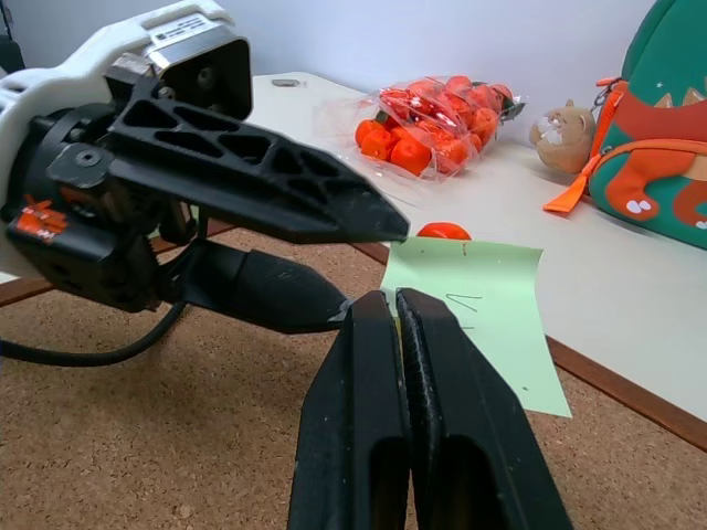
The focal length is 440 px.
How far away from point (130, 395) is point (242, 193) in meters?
0.127

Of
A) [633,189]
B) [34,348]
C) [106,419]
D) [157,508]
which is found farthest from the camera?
[633,189]

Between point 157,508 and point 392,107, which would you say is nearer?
point 157,508

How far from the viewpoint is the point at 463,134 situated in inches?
19.69

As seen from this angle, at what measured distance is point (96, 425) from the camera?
174 mm

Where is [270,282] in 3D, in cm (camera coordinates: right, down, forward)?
(-2.8, 0.6, 16.3)

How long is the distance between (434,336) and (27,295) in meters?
0.245

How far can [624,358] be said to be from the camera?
0.257 metres

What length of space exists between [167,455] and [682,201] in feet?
1.515

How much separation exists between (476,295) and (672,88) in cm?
40.3

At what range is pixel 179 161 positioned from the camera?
0.365 feet

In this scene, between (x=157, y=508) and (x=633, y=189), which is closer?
(x=157, y=508)

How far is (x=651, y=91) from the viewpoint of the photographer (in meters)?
0.403

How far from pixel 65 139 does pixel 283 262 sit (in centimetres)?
8.0

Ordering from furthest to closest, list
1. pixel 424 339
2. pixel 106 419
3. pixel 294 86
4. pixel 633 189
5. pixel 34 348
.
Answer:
pixel 294 86
pixel 633 189
pixel 34 348
pixel 106 419
pixel 424 339

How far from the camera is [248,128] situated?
115 mm

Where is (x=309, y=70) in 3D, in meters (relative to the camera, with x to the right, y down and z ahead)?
(-0.072, -0.389, 0.858)

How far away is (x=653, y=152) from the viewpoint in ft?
1.315

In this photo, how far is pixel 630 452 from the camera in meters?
0.189

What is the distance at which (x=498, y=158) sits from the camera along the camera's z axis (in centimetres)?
55.8

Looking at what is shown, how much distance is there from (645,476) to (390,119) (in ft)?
1.367

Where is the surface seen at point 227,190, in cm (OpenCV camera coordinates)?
(-3.0, -1.9, 11.1)

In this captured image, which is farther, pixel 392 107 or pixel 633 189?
pixel 392 107
